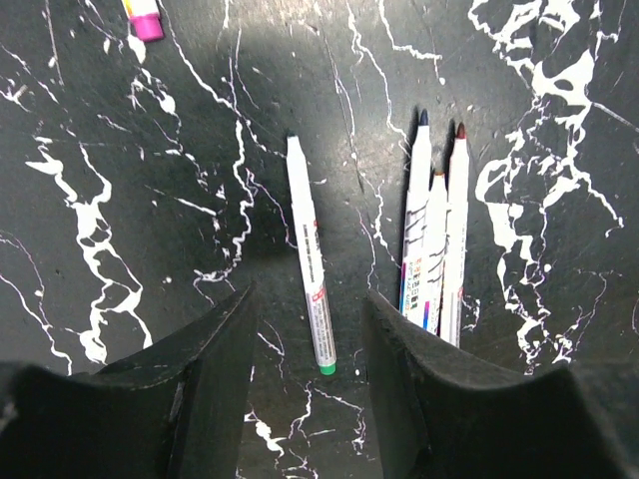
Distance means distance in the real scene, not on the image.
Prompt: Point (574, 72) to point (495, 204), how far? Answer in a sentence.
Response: My estimate is 6.4 centimetres.

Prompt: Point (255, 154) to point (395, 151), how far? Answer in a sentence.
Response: My estimate is 6.2 centimetres.

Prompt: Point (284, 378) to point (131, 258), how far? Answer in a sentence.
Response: My estimate is 10.7 centimetres.

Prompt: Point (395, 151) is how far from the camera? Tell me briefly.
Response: 17.4 centimetres, roughly.

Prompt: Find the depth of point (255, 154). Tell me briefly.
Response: Approximately 16.8 centimetres.

